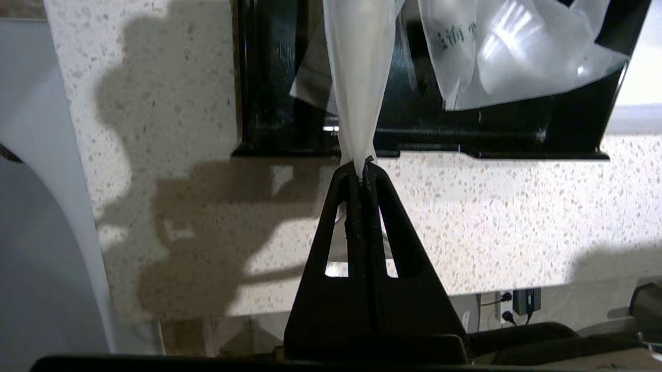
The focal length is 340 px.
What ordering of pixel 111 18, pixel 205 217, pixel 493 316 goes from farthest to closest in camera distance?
pixel 493 316
pixel 205 217
pixel 111 18

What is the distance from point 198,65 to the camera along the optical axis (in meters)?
0.192

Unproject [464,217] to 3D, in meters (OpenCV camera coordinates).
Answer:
(0.101, 0.020, 0.251)

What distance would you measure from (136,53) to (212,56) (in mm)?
41

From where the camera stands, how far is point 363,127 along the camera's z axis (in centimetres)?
13.9

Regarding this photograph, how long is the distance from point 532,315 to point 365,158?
1.548m

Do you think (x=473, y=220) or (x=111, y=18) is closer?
(x=111, y=18)

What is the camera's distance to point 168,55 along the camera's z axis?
188mm

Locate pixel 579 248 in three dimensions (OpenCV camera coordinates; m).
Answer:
(0.207, 0.048, 0.276)

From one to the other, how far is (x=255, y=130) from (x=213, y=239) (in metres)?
0.081

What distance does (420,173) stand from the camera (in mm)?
234

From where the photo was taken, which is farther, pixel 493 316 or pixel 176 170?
pixel 493 316

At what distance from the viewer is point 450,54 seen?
6.85 inches

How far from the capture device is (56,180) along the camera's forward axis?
16.22 inches

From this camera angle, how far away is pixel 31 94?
0.379 metres

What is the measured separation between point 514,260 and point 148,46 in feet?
0.978

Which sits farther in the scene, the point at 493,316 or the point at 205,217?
the point at 493,316

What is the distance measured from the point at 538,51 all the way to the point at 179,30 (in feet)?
0.643

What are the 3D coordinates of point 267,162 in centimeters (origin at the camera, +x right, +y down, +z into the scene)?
(-4.0, -1.8, 21.6)

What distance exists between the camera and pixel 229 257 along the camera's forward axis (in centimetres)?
23.4

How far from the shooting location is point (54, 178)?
0.411 meters

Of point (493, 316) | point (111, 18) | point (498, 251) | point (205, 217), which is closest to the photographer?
point (111, 18)

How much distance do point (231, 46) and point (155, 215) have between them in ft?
0.383
